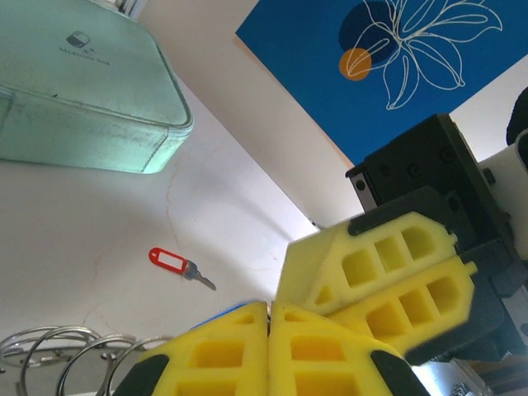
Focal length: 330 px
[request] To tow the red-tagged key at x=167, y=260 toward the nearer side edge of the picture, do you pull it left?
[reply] yes
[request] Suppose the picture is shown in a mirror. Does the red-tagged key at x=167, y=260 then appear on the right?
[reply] yes
